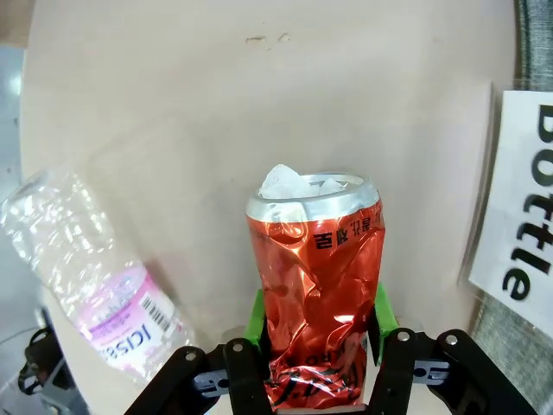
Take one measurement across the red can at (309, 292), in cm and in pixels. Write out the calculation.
Real size ~ 4.5 cm
Endpoints: (263, 298), (376, 285)
Size in pixels = sqrt((376 - 263)**2 + (298 - 285)**2) = 114 px
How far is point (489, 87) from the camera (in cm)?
13.1
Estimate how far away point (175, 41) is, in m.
0.138
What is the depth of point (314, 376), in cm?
11.2
